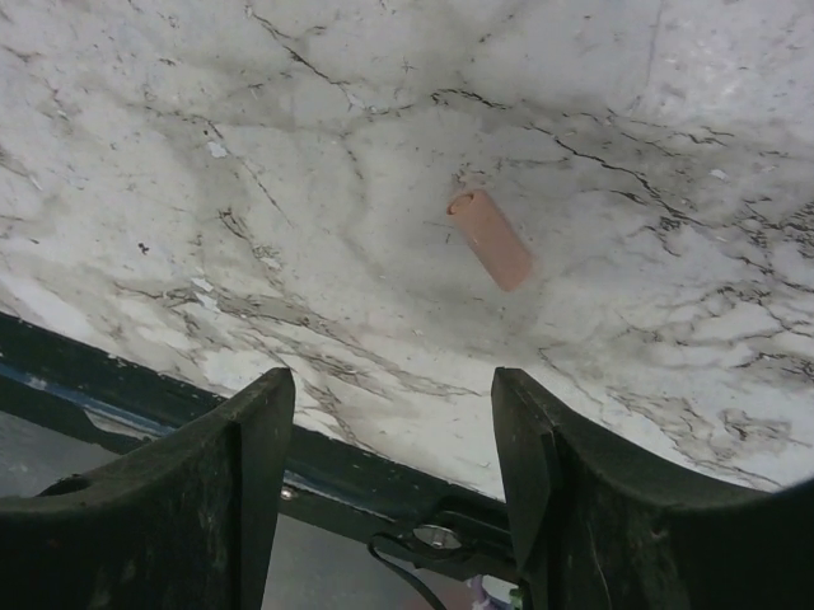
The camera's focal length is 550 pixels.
breadth of the pale pink pen cap at column 477, row 216 (inches): 0.5
the pale pink pen cap at column 477, row 216 actual length (inches): 1.3
